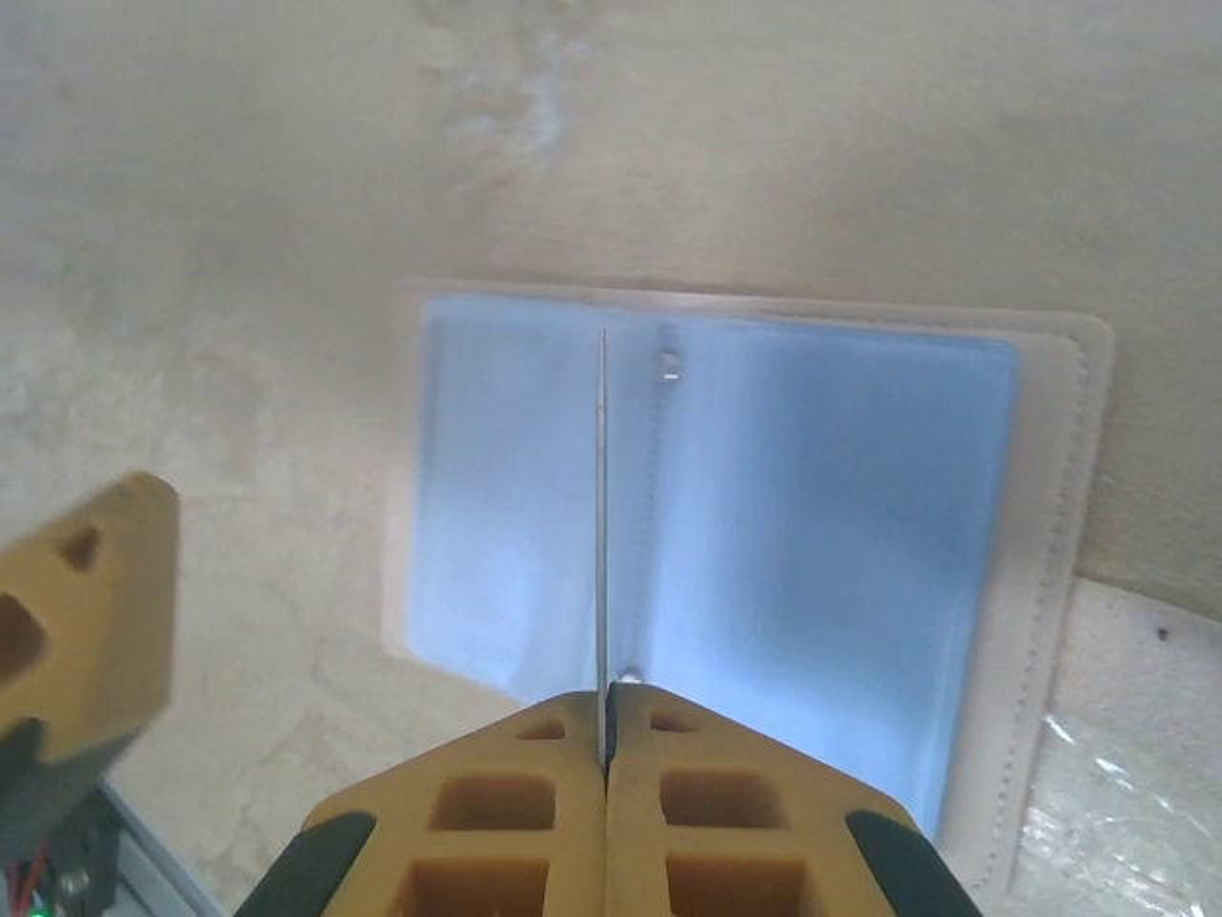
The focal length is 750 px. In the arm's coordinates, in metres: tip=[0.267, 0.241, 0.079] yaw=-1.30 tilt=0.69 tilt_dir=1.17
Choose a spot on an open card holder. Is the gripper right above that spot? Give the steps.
Open card holder: pixel (823, 516)
Where the gripper would land: (792, 609)
Offset right in the picture ~ 0.005 m
Offset up in the picture ~ 0.018 m
Picture right, in the arm's axes = (cos(yaw), sin(yaw)) = (cos(-1.30), sin(-1.30)) = (0.267, -0.964)
Picture up, in the arm's axes = (-sin(yaw), cos(yaw)) = (0.964, 0.267)
Move = offset right * picture right + offset up * picture up = 0.005 * (0.267, -0.964) + 0.018 * (0.964, 0.267) = (0.019, 0.000) m
Target = tip + move = (0.267, 0.241) + (0.019, 0.000) = (0.286, 0.241) m
Length of the move = sqrt(0.019**2 + 0.000**2) = 0.019 m
Lined up (within 0.02 m)? 0.019 < 0.02, so yes
